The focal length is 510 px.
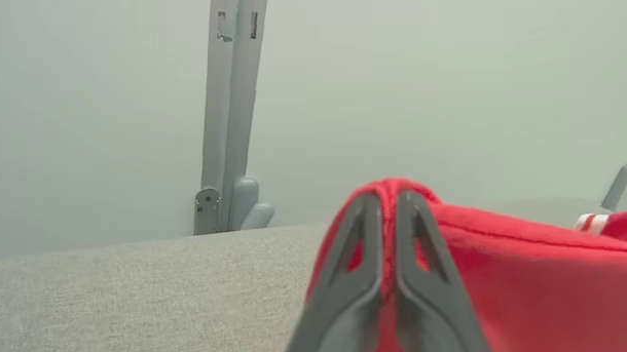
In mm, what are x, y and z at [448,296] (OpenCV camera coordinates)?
(21, 18, 75)

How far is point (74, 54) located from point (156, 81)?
0.317ft

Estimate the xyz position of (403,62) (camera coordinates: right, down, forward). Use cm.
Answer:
(14.6, -18.4, 80.2)

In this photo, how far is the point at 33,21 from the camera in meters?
0.59

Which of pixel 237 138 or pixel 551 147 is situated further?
pixel 551 147

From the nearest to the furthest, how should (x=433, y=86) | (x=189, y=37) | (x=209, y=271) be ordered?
(x=209, y=271) → (x=189, y=37) → (x=433, y=86)

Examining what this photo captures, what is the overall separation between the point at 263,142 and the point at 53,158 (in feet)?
0.92

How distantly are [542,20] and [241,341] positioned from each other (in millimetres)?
764

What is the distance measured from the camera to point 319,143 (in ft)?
2.74

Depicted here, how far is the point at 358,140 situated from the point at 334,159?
2.06 inches

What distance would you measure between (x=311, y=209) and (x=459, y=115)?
32.1 cm

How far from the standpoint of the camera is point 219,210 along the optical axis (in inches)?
31.99

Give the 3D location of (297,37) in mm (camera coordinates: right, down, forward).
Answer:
(-21, -197, 722)

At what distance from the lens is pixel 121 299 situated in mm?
403

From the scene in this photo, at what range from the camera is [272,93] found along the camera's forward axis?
2.484ft

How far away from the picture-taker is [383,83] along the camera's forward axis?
812mm

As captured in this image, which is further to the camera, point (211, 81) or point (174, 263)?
point (211, 81)

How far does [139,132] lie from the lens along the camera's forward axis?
2.310 feet

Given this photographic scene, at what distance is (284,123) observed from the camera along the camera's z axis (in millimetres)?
791

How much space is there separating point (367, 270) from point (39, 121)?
66.7cm

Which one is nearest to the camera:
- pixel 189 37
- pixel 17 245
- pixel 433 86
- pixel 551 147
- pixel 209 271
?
pixel 209 271

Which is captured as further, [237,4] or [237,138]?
[237,138]

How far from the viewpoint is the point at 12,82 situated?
616 mm
